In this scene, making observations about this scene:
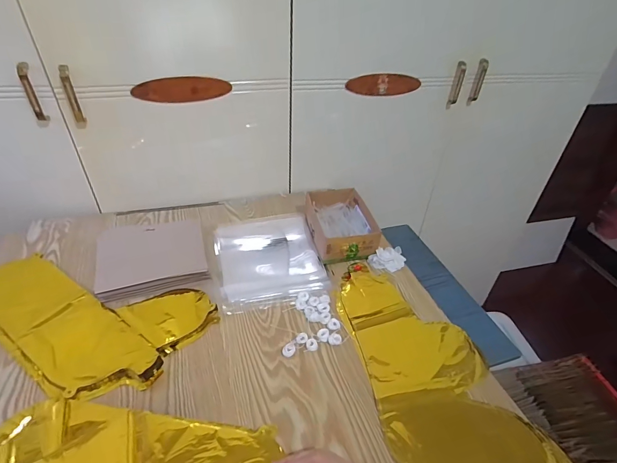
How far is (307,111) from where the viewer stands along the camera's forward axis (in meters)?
1.137

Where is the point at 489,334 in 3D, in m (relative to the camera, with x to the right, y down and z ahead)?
(0.361, 0.205, 0.698)

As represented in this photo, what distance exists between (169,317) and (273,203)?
0.431m

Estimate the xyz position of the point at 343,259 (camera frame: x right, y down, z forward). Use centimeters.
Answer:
(7.6, 6.2, 77.6)

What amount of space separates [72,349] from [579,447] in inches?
42.41

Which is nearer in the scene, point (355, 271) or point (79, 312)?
point (79, 312)

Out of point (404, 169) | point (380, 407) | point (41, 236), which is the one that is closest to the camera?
point (380, 407)

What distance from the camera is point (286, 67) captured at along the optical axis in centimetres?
80.1

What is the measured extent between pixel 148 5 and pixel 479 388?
2.868ft

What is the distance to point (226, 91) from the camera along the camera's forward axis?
0.788 metres

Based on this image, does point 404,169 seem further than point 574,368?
Yes

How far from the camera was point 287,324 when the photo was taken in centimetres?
63.6

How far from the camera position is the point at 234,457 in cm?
45.4

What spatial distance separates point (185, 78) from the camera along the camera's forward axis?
2.461 ft

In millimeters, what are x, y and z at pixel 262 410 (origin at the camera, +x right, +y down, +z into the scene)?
(-67, 259, 511)

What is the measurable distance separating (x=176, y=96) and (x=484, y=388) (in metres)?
0.799

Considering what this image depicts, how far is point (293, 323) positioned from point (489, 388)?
339 millimetres

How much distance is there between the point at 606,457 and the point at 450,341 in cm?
54.6

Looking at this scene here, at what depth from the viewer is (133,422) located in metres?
0.478

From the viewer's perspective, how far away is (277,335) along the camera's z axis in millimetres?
616

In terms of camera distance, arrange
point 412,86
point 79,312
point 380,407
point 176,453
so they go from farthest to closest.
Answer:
point 412,86 > point 79,312 > point 380,407 > point 176,453

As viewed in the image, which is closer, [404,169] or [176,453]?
[176,453]

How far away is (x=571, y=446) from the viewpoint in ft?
2.609
